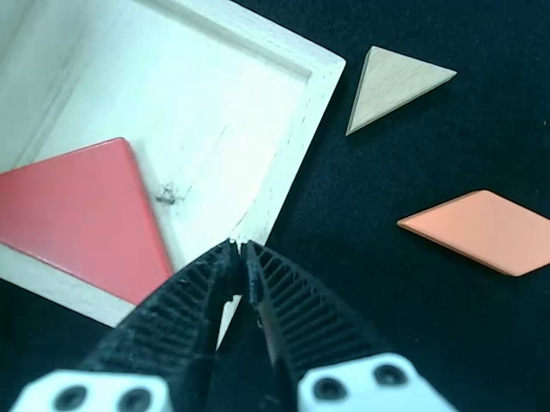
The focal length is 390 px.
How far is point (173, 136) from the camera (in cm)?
15.1
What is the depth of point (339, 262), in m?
0.152
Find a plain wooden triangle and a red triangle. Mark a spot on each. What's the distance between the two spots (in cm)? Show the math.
Plain wooden triangle: pixel (392, 81), depth ≈ 15.1 cm
Red triangle: pixel (77, 219), depth ≈ 14.4 cm
Difference in the image plane ≈ 12.9 cm
Depth difference = 15.1 − 14.4 = 0.7 cm
Total distance = √(difference in the image plane² + depth difference²) = √(12.9² + 0.7²) = 12.9 cm
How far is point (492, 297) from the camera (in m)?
0.156
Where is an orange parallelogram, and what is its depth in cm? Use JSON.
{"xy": [485, 230], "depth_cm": 14.9}
